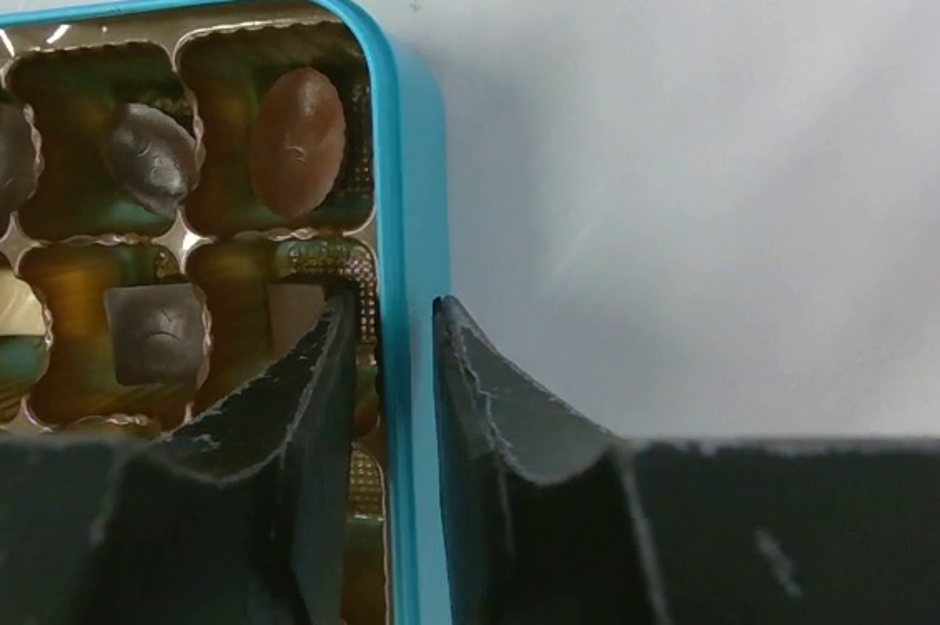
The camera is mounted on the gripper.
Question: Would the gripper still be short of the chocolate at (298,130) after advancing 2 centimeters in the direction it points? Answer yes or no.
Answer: Yes

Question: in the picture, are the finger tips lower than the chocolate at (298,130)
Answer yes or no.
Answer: Yes

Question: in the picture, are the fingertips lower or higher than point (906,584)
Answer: Higher

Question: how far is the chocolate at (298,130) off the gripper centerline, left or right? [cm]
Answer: 2 centimeters left

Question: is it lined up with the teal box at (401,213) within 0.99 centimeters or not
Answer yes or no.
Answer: No

